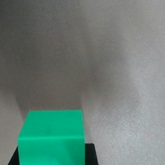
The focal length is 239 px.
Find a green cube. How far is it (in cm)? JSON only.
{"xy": [52, 158], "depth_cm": 12.4}
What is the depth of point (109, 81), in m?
0.188
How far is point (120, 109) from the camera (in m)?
0.190
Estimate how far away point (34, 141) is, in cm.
12.3
